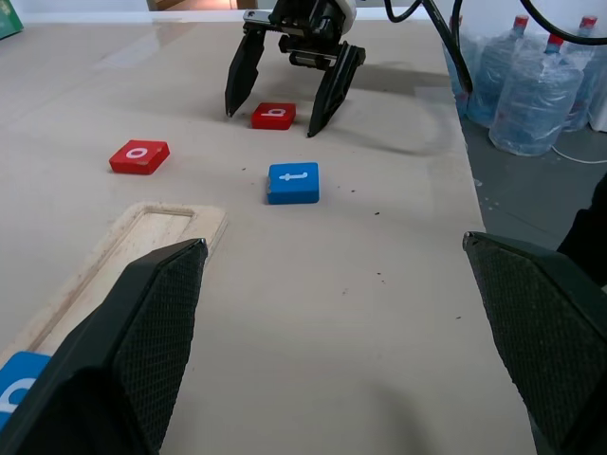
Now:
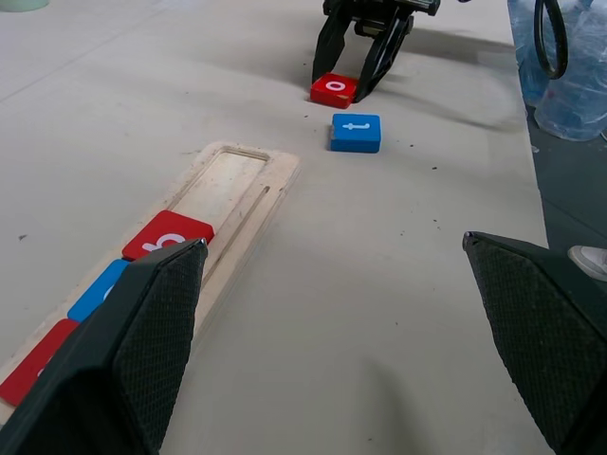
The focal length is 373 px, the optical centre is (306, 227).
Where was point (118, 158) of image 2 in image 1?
[31, 231]
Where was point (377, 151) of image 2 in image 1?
[316, 200]
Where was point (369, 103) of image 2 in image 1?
[307, 147]
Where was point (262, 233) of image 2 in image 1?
hidden
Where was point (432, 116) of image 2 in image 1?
[372, 155]
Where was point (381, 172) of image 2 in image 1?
[319, 222]
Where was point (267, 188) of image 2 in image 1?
hidden
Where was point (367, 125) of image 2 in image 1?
[305, 174]
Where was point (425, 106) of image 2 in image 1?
[365, 146]
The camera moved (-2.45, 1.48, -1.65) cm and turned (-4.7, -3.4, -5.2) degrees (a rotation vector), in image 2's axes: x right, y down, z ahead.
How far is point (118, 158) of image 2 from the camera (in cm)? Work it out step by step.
Same point in image 1: (31, 231)
Lens distortion: too large to triangulate
Depth by eye ≈ 23.4 cm
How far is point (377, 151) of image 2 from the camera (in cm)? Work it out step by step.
Same point in image 1: (316, 200)
Lens distortion: small
With the camera's turn undone = (316, 200) rotated by (4.7, 3.4, 5.2) degrees = (342, 171)
Shift in x = 342 - 377 = -35 px
Pixels from centre = 342 - 306 = 36 px
Depth = (focal length · move right - pixels from centre · move ahead) / shift = (373 · (-2.45) - 36 · (-1.65)) / (-35) = (-913.85 - (-59.4)) / (-35) = -854.45 / (-35) = 24.4 cm
